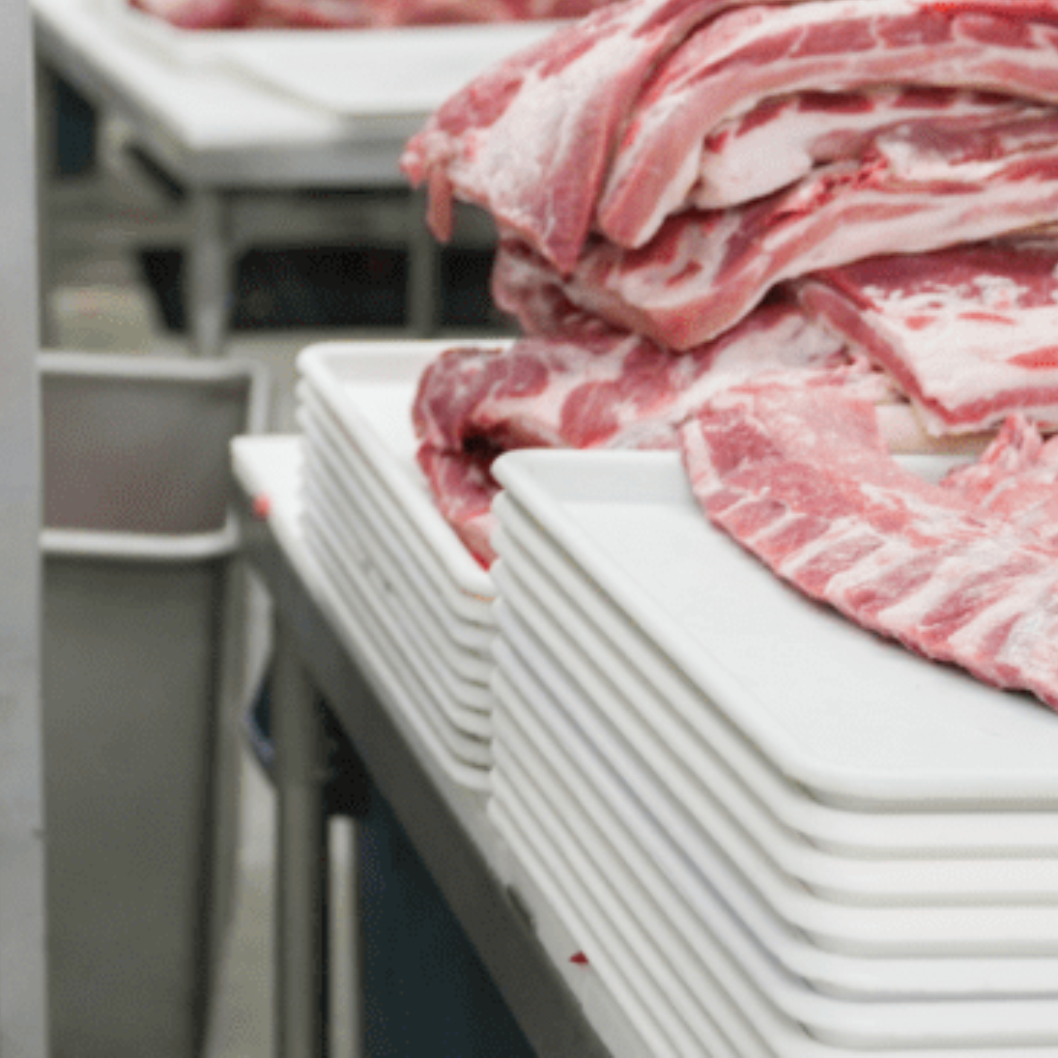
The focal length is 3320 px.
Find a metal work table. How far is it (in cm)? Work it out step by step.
Pixel: (415, 801)
Opposite edges: (230, 444), (540, 1056)
Apparent size = sqrt((540 - 230)^2 + (1056 - 444)^2) = 686 px
Actual size: about 38.2 cm
Distance = focal length * actual size / apparent size = 3320 * 38.2 / 686 = 184.9 cm
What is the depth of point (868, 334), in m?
1.705
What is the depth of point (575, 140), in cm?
176.9
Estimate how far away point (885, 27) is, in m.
1.733
